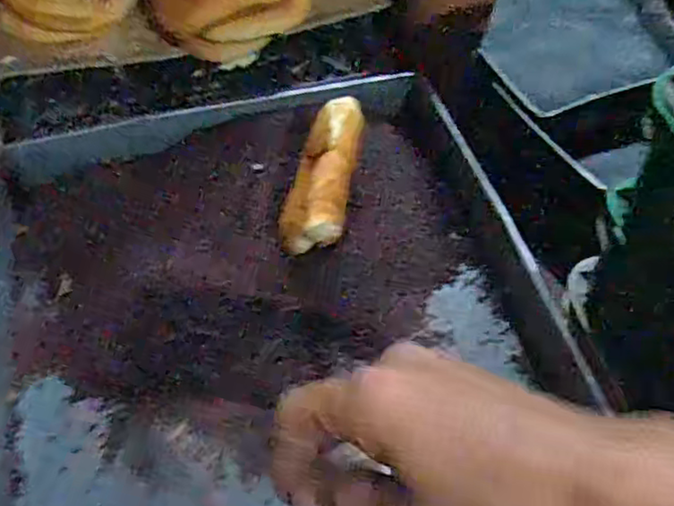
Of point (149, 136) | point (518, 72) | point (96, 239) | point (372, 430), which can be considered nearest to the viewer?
point (372, 430)

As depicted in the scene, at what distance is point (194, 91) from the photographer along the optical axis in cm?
71.7

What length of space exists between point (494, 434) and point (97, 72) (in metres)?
0.593

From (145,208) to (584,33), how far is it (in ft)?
2.553

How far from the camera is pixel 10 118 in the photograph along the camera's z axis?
2.009ft

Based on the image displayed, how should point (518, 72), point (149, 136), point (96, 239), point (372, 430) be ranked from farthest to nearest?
point (518, 72)
point (149, 136)
point (96, 239)
point (372, 430)

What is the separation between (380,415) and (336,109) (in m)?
0.401

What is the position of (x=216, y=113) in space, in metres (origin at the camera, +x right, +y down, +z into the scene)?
(-0.132, -0.152, 0.716)

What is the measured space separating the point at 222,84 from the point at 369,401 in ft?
1.857

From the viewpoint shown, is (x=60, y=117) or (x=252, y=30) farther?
(x=252, y=30)

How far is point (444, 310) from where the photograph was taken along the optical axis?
59.9cm

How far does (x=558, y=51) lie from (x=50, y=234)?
0.850 metres

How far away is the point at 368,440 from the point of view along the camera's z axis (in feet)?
0.761

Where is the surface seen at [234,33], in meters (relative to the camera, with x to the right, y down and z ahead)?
(-0.114, -0.243, 0.727)

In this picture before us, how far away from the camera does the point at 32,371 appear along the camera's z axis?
21.15 inches

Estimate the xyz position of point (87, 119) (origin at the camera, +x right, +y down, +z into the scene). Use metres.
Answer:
(-0.253, -0.135, 0.664)

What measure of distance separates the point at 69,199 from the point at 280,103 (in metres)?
0.244

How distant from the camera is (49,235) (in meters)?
0.603

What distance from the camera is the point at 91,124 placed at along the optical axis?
66.6cm

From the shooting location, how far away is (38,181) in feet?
2.034

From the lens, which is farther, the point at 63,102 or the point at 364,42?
the point at 364,42

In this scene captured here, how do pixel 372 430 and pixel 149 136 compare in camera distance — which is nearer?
pixel 372 430

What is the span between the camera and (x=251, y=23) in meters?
0.731
